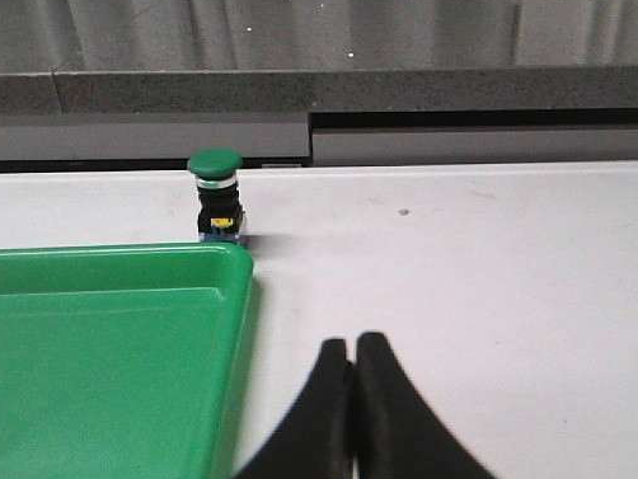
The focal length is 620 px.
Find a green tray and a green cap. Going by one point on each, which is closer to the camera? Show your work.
Green tray: pixel (92, 355), depth ≈ 37.2 cm
Green cap: pixel (210, 164), depth ≈ 43.0 cm
Depths: 37.2 < 43.0
Closer: green tray
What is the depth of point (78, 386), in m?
0.35
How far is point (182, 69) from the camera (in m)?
0.56
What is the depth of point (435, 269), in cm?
44.7
